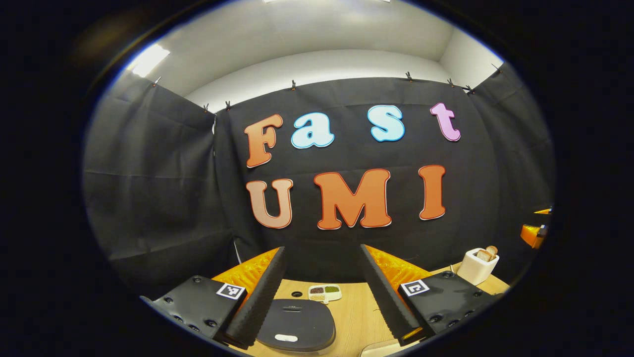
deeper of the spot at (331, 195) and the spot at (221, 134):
The spot at (221, 134).
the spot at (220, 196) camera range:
100.3 cm.
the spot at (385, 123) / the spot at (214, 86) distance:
207.5 cm.
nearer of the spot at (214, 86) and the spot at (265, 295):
The spot at (265, 295).
